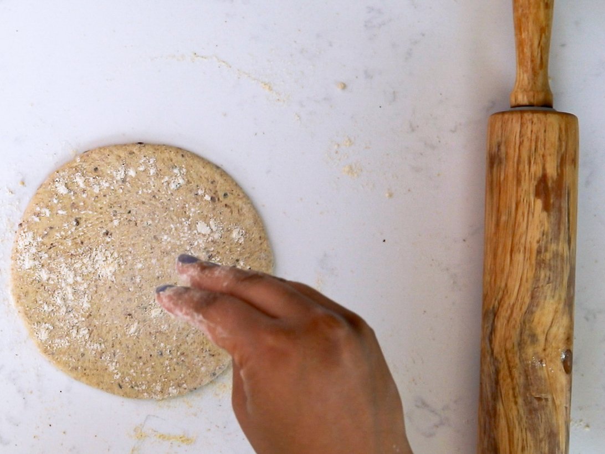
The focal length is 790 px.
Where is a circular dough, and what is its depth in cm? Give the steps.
Position in the image: (126, 261)
Opposite edges: (82, 381), (174, 148)
Span in pixels = √((174 - 82)² + (381 - 148)²) = 251 px
Physical span ≈ 15.8 cm
Distance from the camera = focal length · physical span / span in pixels = 790 · 15.8 / 251 = 49.7 cm
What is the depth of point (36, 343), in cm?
50.3
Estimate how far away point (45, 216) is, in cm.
49.8
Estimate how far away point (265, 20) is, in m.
0.508
